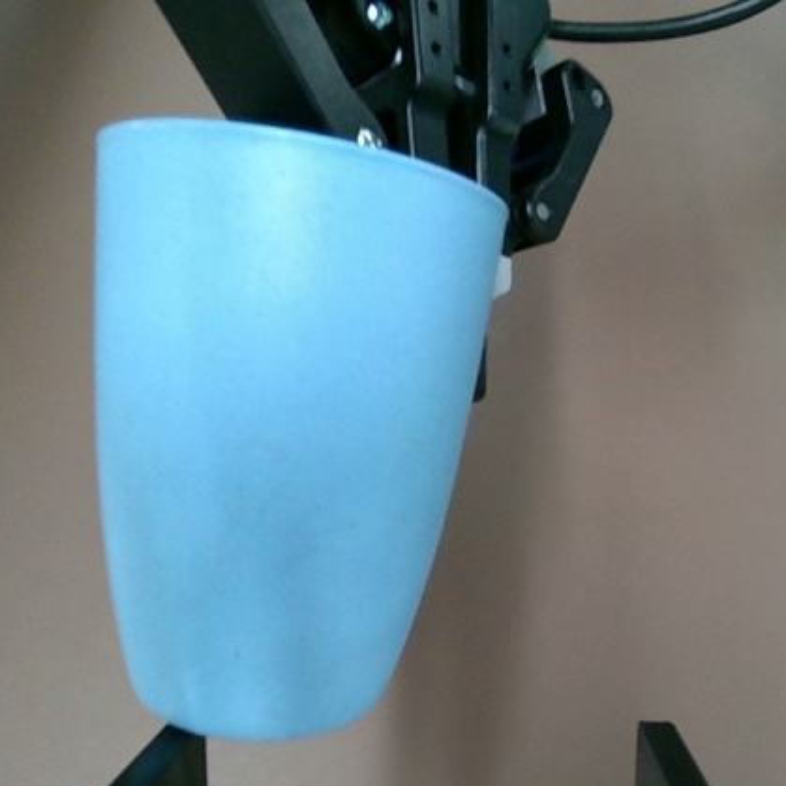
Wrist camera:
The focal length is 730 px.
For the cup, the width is 2.9 inches.
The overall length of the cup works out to 4.4 inches.
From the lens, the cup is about 5.0 inches away.
